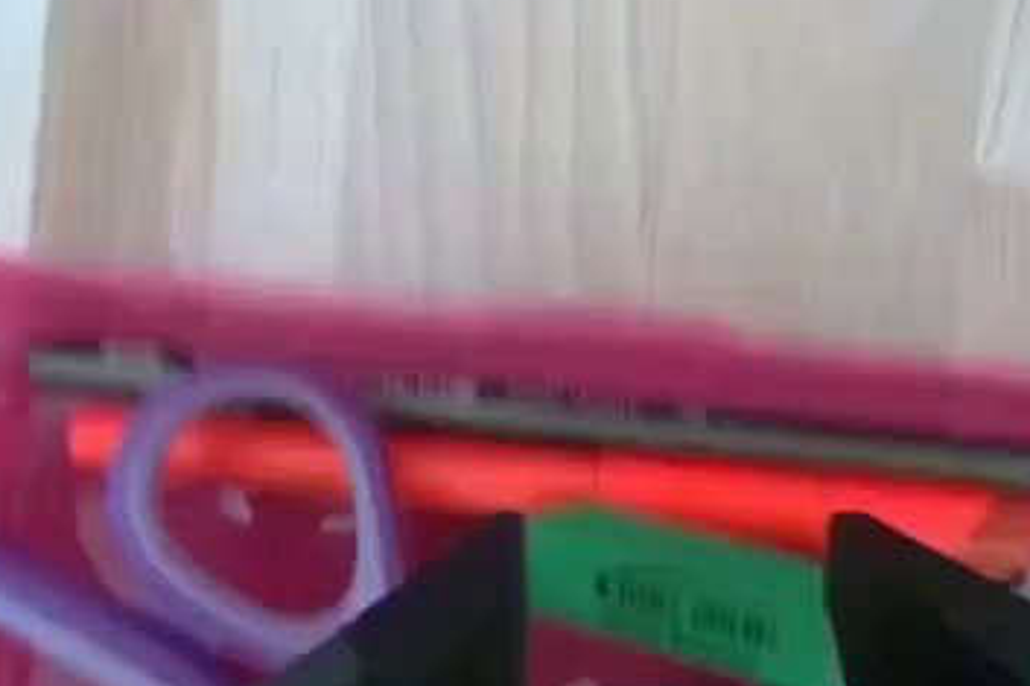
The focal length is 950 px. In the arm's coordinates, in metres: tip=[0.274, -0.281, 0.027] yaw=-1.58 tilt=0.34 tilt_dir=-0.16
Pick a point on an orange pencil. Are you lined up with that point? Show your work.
Orange pencil: at (620, 480)
Spot straight below the gripper: (659, 526)
Error right in the picture ≈ -0.005 m
Error up in the picture ≈ 0.007 m
Picture right, in the arm's axes = (cos(yaw), sin(yaw)) = (cos(-1.58), sin(-1.58)) = (-0.009, -1.000)
Picture up, in the arm's axes = (-sin(yaw), cos(yaw)) = (1.000, -0.009)
Move = error right · picture right + error up · picture up = -0.005 · (-0.009, -1.000) + 0.007 · (1.000, -0.009) = (0.007, 0.005) m
New position = tip + move = (0.274, -0.281) + (0.007, 0.005) = (0.281, -0.276) m
Length of the move = √(0.007² + 0.005²) = 0.009 m
Lined up (within 0.02 m)? 0.009 < 0.02, so yes
